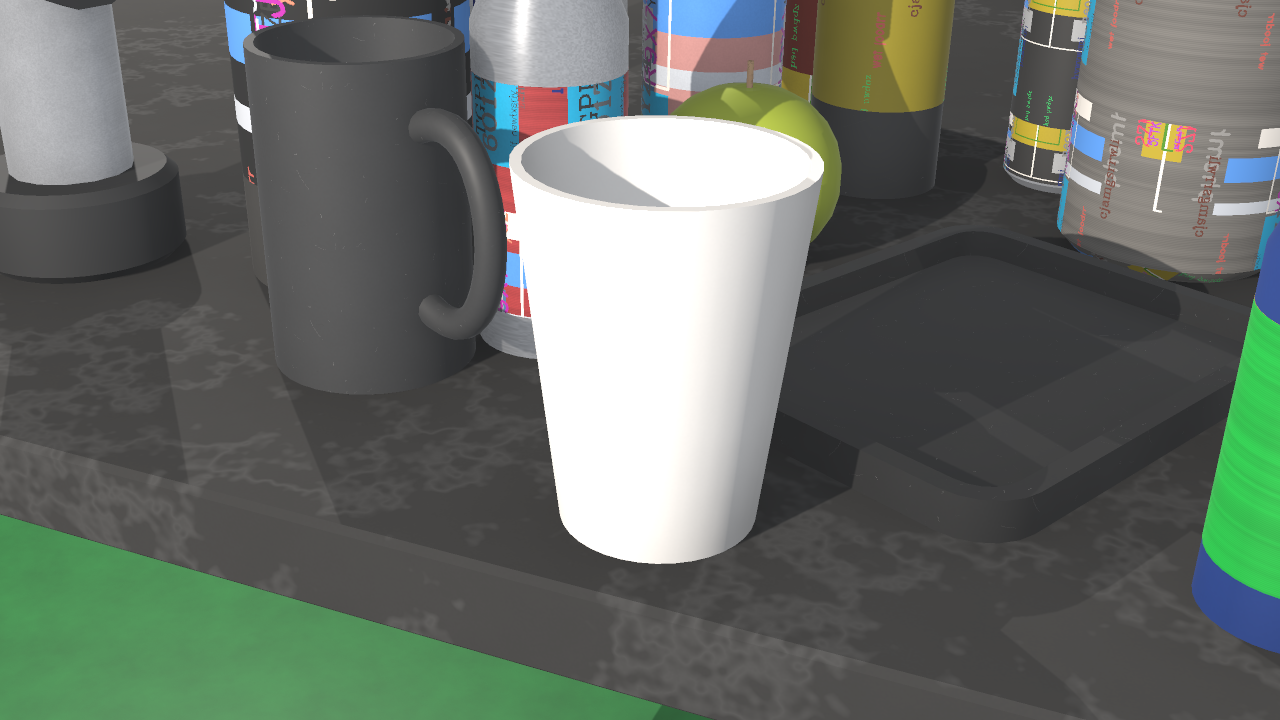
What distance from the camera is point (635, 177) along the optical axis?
394 millimetres

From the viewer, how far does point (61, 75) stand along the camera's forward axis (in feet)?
1.709

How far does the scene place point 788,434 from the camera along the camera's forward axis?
16.80 inches

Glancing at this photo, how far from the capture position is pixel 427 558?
1.248ft

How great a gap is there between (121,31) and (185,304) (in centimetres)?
46.7

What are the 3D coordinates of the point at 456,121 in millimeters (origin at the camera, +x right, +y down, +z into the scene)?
(-54, -70, 418)

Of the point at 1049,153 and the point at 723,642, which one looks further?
the point at 1049,153

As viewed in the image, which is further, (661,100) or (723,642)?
(661,100)

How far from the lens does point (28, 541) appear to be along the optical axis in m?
1.600

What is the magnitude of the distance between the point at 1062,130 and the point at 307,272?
35.9 centimetres

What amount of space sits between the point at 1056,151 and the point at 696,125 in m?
0.309

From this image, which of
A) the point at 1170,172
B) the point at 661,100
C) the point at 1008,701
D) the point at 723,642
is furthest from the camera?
the point at 661,100

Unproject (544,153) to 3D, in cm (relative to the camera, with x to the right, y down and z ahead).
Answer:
(-2.5, -5.4, 37.4)

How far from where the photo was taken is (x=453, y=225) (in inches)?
17.96

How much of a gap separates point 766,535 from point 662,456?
0.161ft

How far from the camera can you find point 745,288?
33.8 centimetres

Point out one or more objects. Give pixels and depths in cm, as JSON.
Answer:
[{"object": "cup", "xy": [662, 319], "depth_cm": 33.6}]

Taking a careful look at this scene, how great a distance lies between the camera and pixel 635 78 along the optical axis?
831mm
